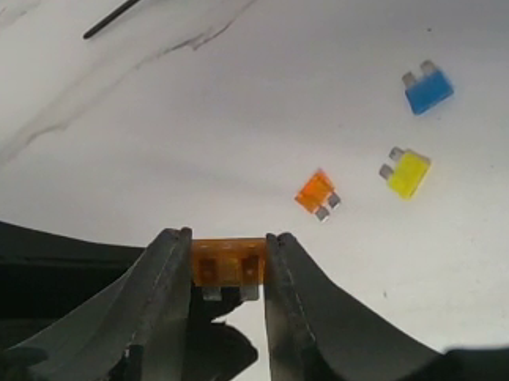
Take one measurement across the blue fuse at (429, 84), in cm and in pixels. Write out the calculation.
True size ≈ 1.9 cm
Opposite edges: (406, 98), (444, 75)
Apparent size = sqrt((444 - 406)^2 + (98 - 75)^2) = 44 px
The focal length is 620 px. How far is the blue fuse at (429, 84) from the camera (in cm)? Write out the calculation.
Distance from the camera = focal length * true size / apparent size = 620 * 1.9 / 44 = 26.8 cm
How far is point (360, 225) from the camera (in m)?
0.296
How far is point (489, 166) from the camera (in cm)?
25.8
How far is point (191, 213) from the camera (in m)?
0.364
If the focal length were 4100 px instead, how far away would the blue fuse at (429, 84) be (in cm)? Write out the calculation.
Distance from the camera = focal length * true size / apparent size = 4100 * 1.9 / 44 = 177.0 cm
